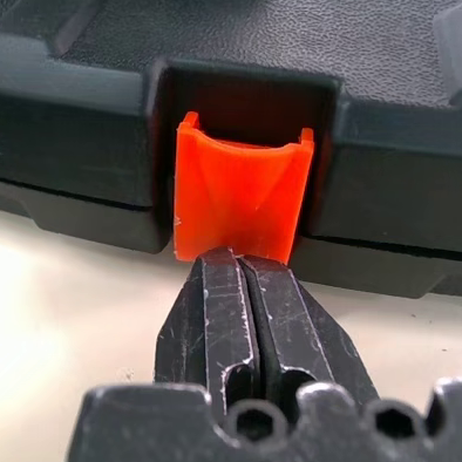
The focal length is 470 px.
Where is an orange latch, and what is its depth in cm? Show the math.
Position in the image: (238, 190)
Edges: (176, 184), (301, 202)
Apparent size = sqrt((301 - 176)^2 + (202 - 184)^2) = 126 px
Real size ≈ 2.5 cm
Distance = focal length * real size / apparent size = 470 * 2.5 / 126 = 9.3 cm
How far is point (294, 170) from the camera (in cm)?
8.7
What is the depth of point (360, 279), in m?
0.122
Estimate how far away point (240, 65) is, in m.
0.089
